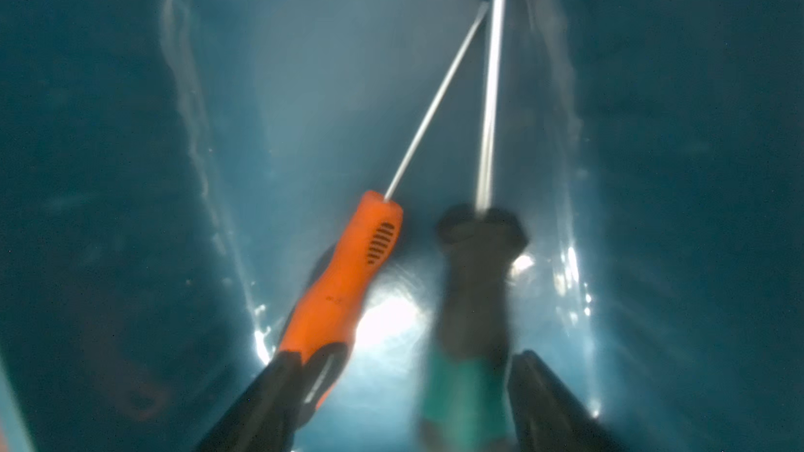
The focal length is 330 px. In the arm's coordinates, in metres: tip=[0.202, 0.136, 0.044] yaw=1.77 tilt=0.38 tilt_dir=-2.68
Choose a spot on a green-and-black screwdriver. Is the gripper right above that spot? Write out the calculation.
Green-and-black screwdriver: pixel (471, 348)
Where the gripper would land: (414, 312)
Error right in the image ~ 0.019 m
Error up in the image ~ 0.004 m
Image right, in the arm's axes = (cos(yaw), sin(yaw)) = (cos(1.77), sin(1.77)) = (-0.198, 0.980)
Image up, in the arm's axes = (-sin(yaw), cos(yaw)) = (-0.980, -0.198)
Move = error right * image right + error up * image up = 0.019 * (-0.198, 0.980) + 0.004 * (-0.980, -0.198) = (-0.008, 0.018) m
Target = tip + move = (0.202, 0.136) + (-0.008, 0.018) = (0.194, 0.154) m
Distance to move = sqrt((-0.008)**2 + 0.018**2) = 0.01970 m
Lined up (within 0.02 m)? 0.01970 < 0.02, so yes
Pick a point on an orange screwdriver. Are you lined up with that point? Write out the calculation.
Orange screwdriver: pixel (344, 282)
Where the gripper would land: (414, 312)
Error right in the image ~ -0.019 m
Error up in the image ~ 0.020 m
Image right, in the arm's axes = (cos(yaw), sin(yaw)) = (cos(1.77), sin(1.77)) = (-0.198, 0.980)
Image up, in the arm's axes = (-sin(yaw), cos(yaw)) = (-0.980, -0.198)
Move = error right * image right + error up * image up = -0.019 * (-0.198, 0.980) + 0.020 * (-0.980, -0.198) = (-0.016, -0.023) m
Target = tip + move = (0.202, 0.136) + (-0.016, -0.023) = (0.186, 0.113) m
Distance to move = sqrt((-0.016)**2 + (-0.023)**2) = 0.028 m
Lined up (within 0.02 m)? 0.028 >= 0.02, so no
